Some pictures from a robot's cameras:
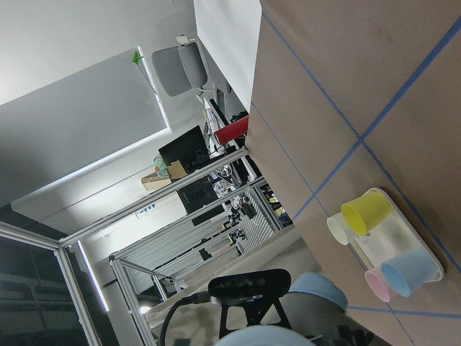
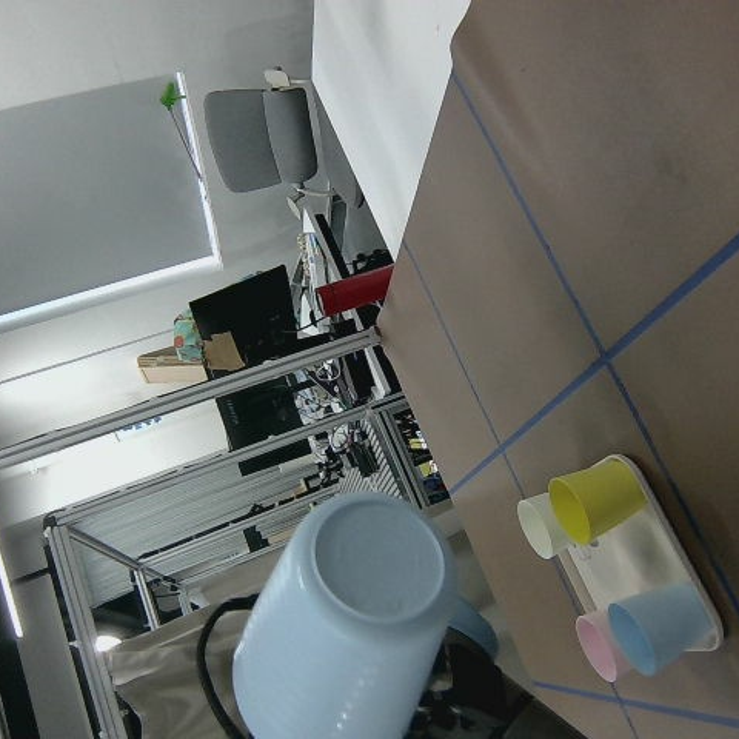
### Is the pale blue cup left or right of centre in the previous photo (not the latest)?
right

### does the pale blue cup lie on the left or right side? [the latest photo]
right

